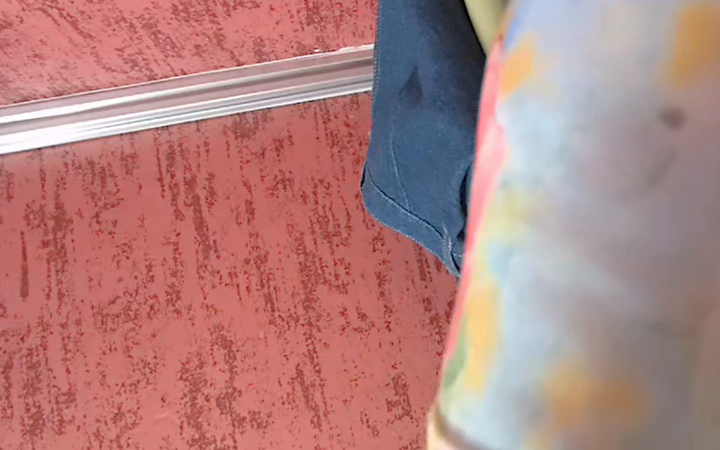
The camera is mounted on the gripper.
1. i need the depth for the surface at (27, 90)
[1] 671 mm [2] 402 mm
[1] 671 mm
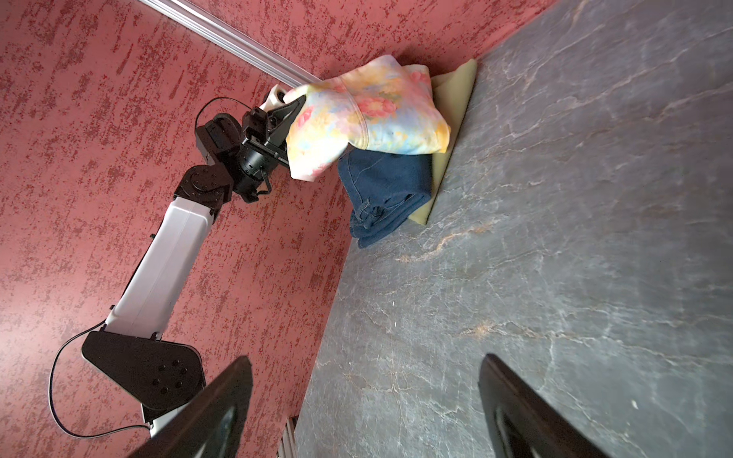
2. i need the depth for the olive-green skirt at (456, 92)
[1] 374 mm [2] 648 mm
[1] 374 mm
